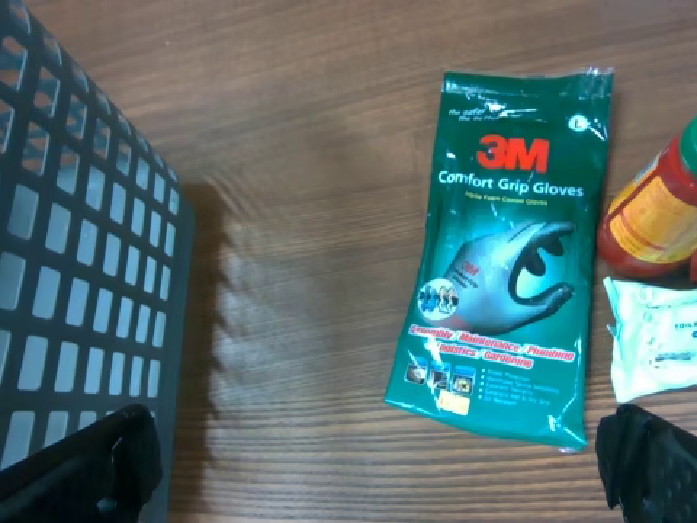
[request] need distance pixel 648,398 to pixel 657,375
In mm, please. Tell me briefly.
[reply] Just about 30 mm.
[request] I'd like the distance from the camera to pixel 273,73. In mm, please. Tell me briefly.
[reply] About 482 mm from the camera.
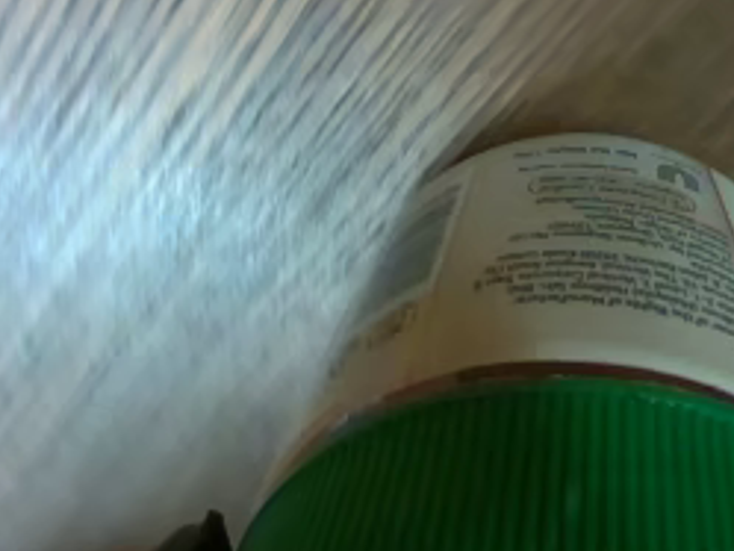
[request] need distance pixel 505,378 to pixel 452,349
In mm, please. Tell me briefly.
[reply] Just about 7 mm.
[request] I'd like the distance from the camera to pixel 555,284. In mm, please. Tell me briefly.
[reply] About 88 mm from the camera.
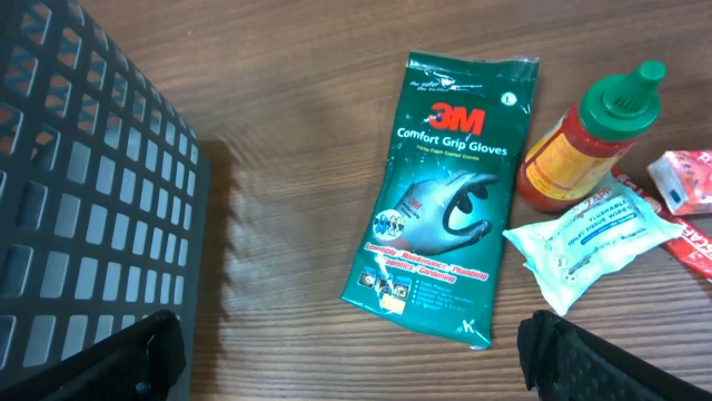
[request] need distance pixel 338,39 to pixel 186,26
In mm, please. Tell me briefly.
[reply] Just about 238 mm.
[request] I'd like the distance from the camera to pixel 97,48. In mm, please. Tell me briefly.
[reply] About 262 mm from the camera.
